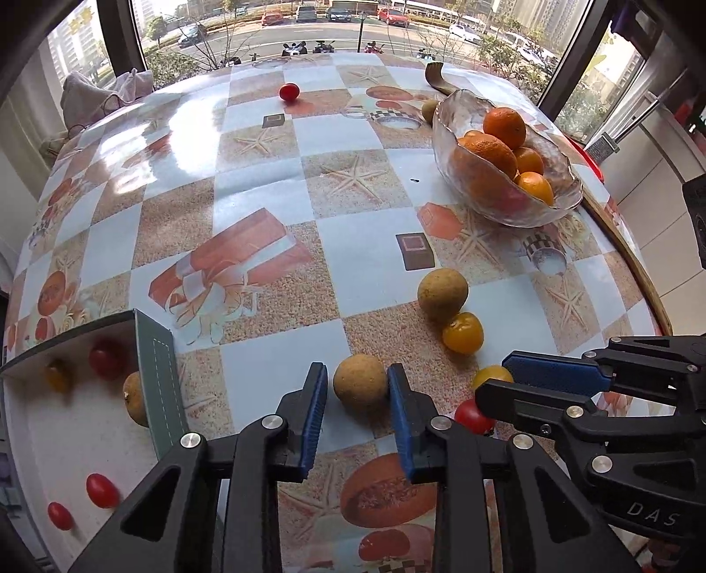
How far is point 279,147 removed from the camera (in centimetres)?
18.4

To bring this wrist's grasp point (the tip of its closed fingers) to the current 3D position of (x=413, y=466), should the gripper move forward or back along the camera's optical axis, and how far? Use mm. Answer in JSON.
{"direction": "back", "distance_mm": 64}

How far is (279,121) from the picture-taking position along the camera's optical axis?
19.9 cm

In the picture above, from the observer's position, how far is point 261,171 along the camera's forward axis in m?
0.173

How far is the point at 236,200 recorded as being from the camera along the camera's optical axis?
0.162m

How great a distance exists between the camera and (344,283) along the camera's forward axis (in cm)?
14.7

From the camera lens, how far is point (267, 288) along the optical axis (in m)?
0.142

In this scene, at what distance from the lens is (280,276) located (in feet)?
0.477

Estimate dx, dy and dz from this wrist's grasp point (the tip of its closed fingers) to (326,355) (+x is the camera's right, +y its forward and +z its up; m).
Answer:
(-0.014, 0.002, 0.008)

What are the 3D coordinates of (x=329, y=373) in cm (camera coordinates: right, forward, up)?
(-1.3, 12.9, -3.5)

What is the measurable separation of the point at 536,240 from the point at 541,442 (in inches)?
5.84

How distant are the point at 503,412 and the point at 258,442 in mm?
98

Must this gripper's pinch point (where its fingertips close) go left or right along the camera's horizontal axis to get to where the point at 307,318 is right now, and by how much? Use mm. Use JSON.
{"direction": "left", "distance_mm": 24}

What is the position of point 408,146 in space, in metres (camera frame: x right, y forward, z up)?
(0.044, 0.198, 0.129)

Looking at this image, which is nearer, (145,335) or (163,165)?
(145,335)

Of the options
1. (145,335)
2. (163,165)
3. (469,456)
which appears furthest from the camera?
(163,165)

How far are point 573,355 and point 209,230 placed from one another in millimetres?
261

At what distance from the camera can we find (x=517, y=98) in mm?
288

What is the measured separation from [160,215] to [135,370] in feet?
0.367

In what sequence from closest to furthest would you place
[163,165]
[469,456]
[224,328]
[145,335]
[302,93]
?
[469,456]
[145,335]
[224,328]
[163,165]
[302,93]

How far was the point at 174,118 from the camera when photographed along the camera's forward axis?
0.201m

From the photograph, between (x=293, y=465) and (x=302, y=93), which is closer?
(x=293, y=465)

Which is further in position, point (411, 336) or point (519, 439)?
point (411, 336)

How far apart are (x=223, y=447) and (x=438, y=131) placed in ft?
0.656

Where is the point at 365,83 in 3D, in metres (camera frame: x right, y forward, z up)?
(0.011, 0.242, 0.255)

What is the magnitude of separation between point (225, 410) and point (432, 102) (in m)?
0.298

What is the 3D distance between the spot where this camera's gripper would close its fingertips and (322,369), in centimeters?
2.2
